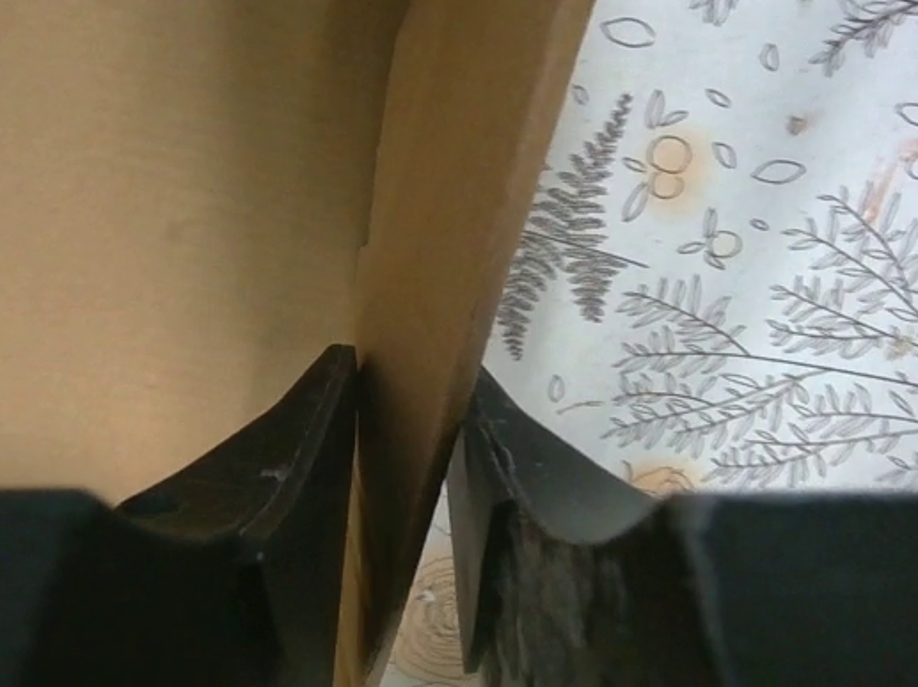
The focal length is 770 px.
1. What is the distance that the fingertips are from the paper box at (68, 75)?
~8.5 centimeters
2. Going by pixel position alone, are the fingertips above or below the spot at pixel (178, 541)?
above
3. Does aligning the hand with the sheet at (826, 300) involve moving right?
yes
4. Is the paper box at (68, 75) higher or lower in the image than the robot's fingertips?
higher
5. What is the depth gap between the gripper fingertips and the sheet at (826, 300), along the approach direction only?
~2.4 centimeters
